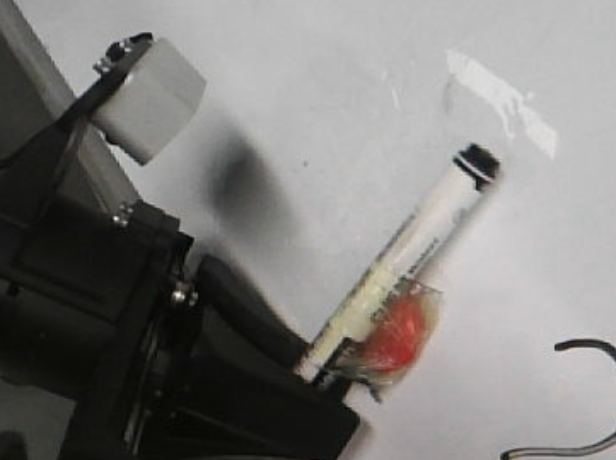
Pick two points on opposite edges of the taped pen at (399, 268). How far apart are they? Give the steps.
Physical size ~ 1.5 cm
Endpoints: (381, 254), (413, 279)
Size in pixels = sqrt((413 - 381)**2 + (279 - 254)**2) = 41 px
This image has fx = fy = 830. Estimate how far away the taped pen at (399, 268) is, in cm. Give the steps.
Distance from the camera = focal length * physical size / size in pixels = 830 * 1.5 / 41 = 30.4 cm
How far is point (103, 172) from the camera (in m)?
0.442
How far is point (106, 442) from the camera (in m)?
0.217
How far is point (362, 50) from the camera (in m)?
0.329
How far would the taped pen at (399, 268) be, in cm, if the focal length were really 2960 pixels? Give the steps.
Distance from the camera = focal length * physical size / size in pixels = 2960 * 1.5 / 41 = 108.3 cm
